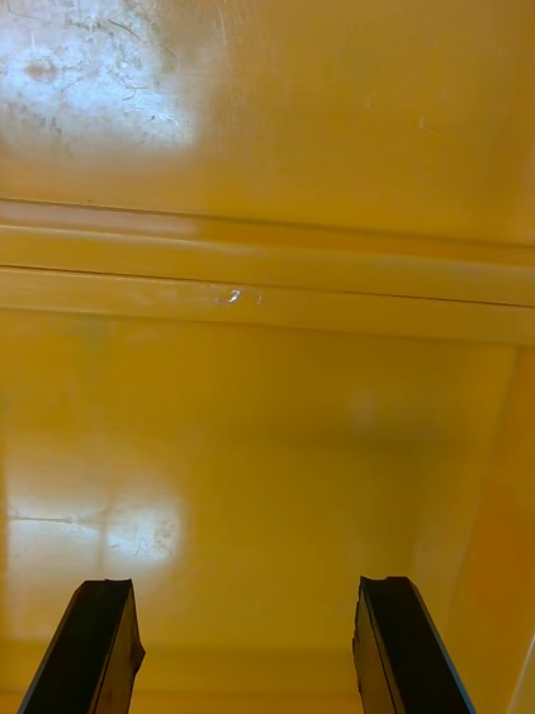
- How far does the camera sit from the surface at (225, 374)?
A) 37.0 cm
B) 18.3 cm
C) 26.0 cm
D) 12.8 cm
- C
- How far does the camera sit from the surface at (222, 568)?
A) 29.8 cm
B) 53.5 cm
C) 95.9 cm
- A
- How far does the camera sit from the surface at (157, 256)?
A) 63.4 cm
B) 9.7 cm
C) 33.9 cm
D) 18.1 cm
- D
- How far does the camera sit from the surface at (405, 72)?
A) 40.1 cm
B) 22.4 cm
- B
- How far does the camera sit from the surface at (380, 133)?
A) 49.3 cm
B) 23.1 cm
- B
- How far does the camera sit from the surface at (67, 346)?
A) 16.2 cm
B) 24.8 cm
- B
